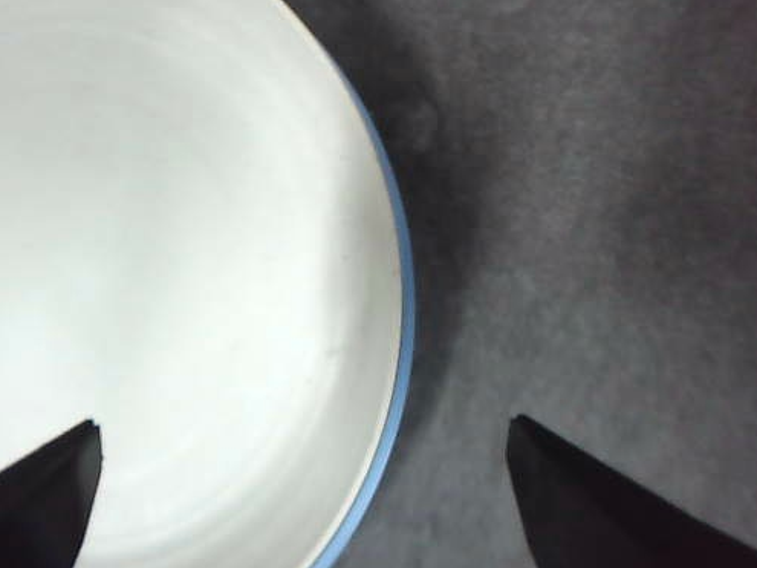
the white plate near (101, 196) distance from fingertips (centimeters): 12.0
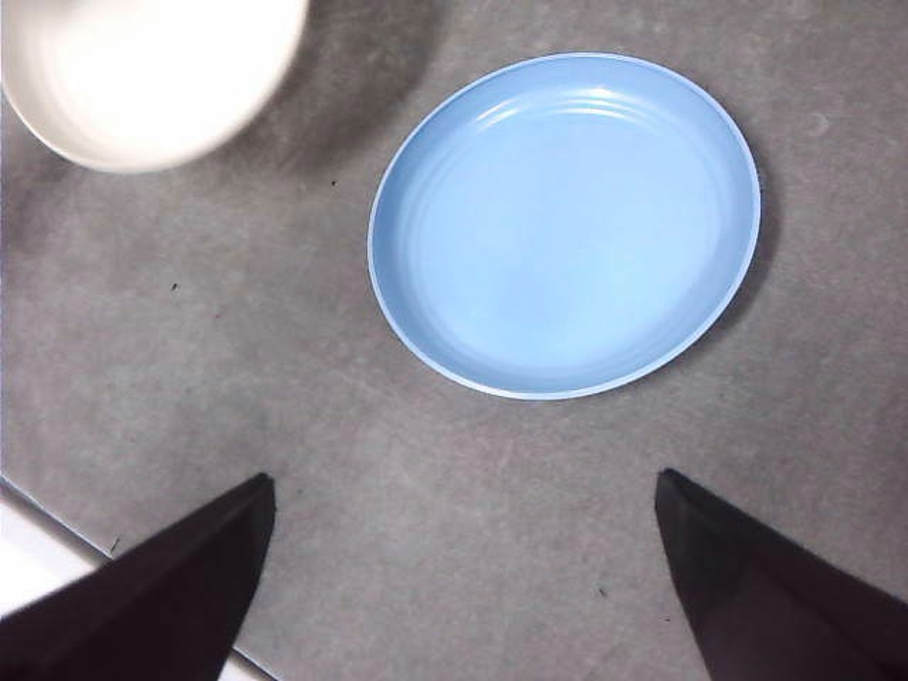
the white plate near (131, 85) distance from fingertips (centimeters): 39.8
